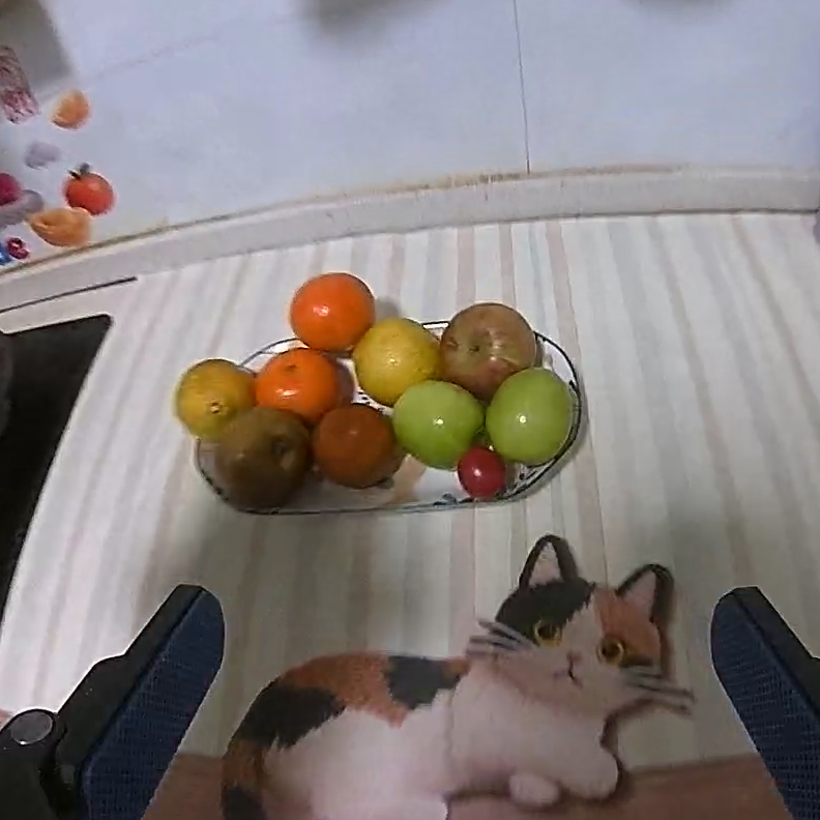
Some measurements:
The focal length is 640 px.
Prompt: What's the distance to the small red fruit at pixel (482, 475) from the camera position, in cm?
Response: 37.9

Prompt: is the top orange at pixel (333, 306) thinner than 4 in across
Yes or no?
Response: yes

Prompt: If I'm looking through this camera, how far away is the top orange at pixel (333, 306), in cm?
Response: 44.5

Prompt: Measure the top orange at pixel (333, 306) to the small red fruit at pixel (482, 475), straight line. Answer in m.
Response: 0.167

